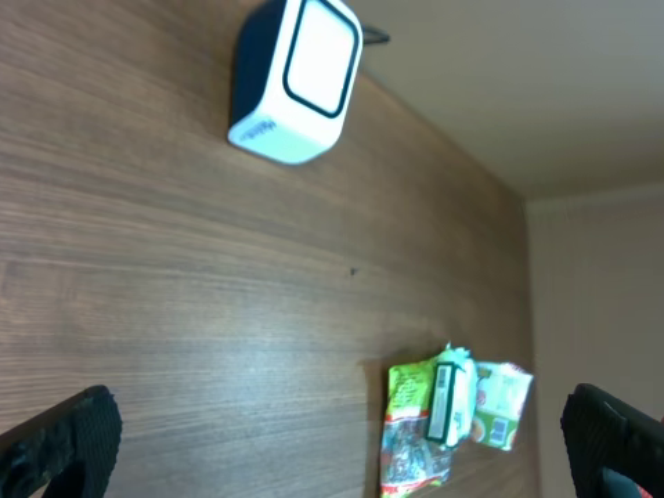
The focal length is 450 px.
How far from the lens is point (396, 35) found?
0.483 m

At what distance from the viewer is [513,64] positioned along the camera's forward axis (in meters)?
0.521

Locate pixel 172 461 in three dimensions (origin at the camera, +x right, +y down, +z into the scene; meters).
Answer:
(-0.109, 0.145, 0.308)

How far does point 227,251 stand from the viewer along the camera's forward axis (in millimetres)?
363

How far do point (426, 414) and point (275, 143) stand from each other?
0.350 metres

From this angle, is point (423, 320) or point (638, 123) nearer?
point (423, 320)

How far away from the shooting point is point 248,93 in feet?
1.141

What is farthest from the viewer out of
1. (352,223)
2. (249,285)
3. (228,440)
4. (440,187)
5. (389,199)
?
(440,187)

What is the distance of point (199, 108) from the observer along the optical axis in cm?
35.8

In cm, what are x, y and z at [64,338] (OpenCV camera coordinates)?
(-15.8, 5.3, 26.6)

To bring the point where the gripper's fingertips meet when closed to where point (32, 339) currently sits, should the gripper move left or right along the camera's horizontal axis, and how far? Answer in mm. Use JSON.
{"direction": "left", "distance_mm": 170}

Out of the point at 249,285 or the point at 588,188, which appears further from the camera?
the point at 588,188

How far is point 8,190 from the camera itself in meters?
0.254

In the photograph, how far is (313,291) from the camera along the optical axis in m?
0.435

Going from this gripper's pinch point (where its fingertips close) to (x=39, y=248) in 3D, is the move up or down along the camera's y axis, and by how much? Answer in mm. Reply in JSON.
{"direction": "up", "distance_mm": 34}

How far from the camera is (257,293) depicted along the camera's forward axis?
0.382 metres

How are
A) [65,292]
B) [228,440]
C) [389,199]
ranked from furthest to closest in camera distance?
[389,199]
[228,440]
[65,292]

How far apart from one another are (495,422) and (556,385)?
0.379 m

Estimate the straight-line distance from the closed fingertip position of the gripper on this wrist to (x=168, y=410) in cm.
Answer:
25.4

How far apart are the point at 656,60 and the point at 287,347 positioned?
1.702 ft

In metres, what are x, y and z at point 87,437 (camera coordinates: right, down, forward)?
(-0.046, 0.036, 0.085)

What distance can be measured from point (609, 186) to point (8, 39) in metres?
0.951

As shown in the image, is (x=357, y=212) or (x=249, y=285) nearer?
(x=249, y=285)

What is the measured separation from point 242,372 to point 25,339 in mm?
155

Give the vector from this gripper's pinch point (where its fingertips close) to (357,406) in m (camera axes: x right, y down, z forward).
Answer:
(0.025, 0.129, 0.370)

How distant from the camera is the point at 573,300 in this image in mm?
905

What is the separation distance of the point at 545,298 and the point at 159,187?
2.809ft
